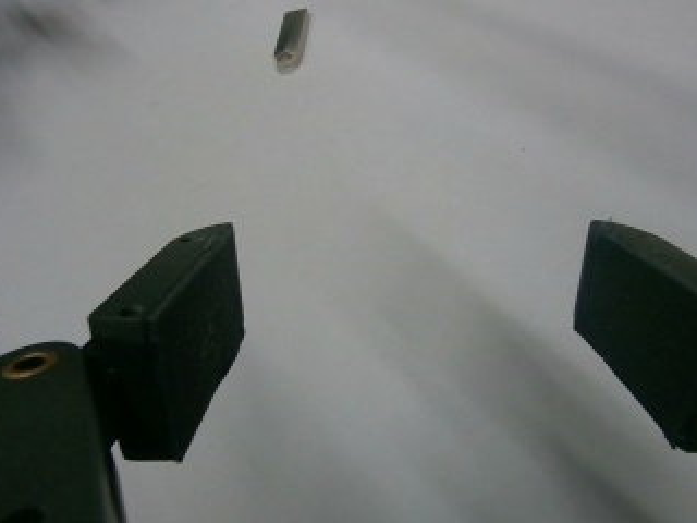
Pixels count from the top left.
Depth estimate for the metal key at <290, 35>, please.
230 mm
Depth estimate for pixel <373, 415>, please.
137 mm
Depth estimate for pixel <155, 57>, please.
263 mm
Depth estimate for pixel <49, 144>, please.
256 mm
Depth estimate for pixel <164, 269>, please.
83 mm
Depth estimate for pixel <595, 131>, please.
157 mm
